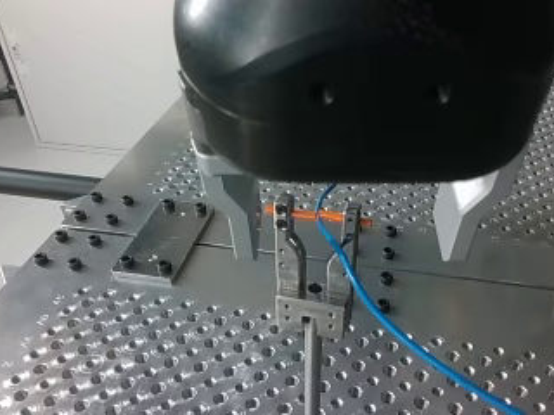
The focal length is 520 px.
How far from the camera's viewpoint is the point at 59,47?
1.74 metres

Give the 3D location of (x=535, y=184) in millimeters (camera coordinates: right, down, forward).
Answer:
(254, -23, 504)

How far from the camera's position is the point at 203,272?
41.6cm

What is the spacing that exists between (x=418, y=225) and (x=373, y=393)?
0.18m

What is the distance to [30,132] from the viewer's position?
6.935 feet

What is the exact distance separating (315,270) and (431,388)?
13.0 cm

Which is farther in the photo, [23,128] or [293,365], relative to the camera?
[23,128]

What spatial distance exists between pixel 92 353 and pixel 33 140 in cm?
191.2

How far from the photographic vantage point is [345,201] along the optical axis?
48.9 centimetres

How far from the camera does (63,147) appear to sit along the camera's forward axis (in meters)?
1.99

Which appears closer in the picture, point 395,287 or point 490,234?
point 395,287

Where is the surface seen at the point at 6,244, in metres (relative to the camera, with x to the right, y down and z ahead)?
(-0.778, 0.108, 1.572)

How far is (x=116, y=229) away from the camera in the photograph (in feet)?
1.53

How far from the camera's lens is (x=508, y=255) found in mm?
419

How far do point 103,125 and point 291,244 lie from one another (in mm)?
1797

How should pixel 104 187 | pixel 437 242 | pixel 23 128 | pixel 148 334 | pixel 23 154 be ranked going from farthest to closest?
pixel 23 128 → pixel 23 154 → pixel 104 187 → pixel 437 242 → pixel 148 334

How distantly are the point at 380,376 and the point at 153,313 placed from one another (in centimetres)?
16.6

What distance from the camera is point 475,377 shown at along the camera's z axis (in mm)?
324

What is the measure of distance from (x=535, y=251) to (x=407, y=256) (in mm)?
107

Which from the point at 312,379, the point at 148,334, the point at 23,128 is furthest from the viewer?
the point at 23,128

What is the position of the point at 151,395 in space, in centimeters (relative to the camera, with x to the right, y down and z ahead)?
(-7.7, 11.5, 32.6)

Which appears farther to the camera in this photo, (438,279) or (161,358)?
(438,279)

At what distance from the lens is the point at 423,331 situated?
14.08 inches
